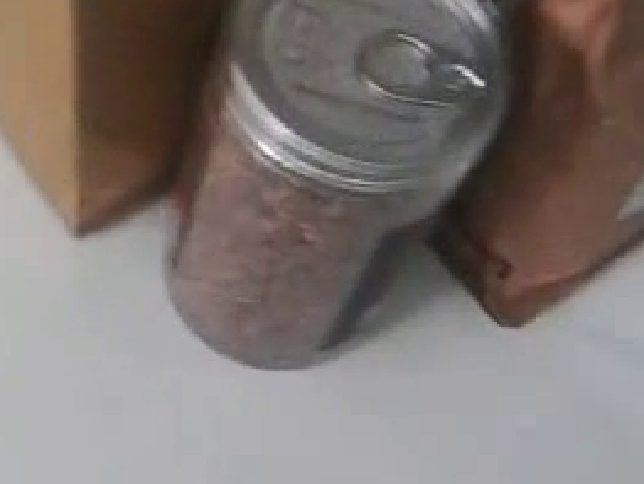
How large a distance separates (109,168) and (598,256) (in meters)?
0.16

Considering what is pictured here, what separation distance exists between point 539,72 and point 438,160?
0.227 feet

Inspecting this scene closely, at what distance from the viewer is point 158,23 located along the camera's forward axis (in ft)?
1.01

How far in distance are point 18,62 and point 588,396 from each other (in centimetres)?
21.0

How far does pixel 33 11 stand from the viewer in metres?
0.31

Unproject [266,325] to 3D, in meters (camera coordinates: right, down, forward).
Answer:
(-0.016, 0.024, 0.352)

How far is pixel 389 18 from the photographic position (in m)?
0.29

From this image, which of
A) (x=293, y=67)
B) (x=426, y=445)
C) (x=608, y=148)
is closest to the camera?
(x=293, y=67)

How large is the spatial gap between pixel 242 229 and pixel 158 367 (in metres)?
0.08

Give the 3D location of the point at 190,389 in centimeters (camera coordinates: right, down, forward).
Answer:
(-4.0, 4.4, 37.4)

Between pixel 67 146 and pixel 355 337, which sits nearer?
pixel 67 146

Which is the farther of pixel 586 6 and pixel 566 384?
pixel 566 384

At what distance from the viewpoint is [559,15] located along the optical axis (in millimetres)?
318

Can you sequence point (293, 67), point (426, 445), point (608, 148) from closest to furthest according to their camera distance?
point (293, 67)
point (608, 148)
point (426, 445)

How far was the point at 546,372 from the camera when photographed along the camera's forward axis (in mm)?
406

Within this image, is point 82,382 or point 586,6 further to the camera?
point 82,382

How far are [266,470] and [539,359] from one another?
0.10 metres

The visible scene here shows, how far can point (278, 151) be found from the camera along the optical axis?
0.27 metres

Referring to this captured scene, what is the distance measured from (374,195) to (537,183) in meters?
0.09

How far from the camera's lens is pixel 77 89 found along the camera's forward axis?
31.2 cm

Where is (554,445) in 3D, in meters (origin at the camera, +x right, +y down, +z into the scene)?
(0.073, 0.063, 0.393)

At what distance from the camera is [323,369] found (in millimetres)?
388

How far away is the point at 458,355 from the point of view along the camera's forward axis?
0.40 meters
